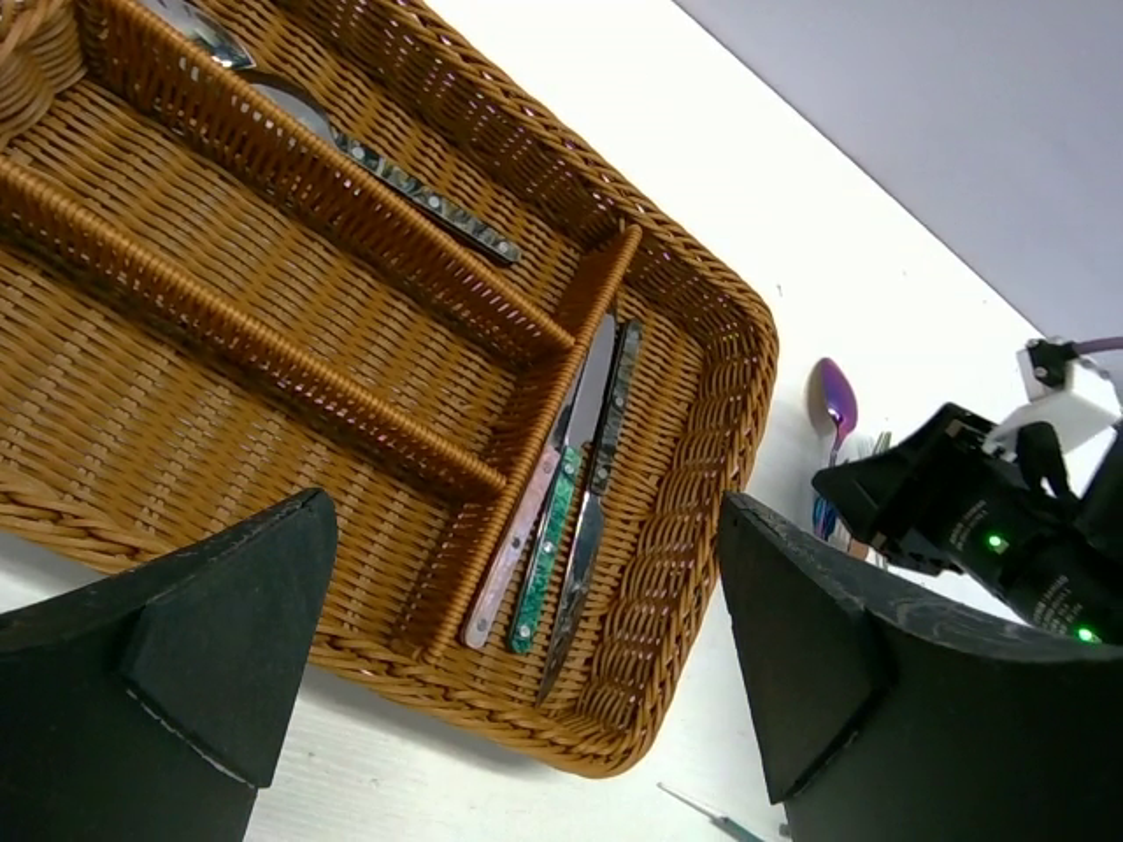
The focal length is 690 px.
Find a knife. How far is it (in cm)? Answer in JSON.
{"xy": [590, 521], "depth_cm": 39.5}
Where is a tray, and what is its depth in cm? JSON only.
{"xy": [239, 325], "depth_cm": 27.5}
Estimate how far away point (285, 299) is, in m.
0.34
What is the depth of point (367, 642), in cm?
27.8
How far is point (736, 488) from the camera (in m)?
0.40
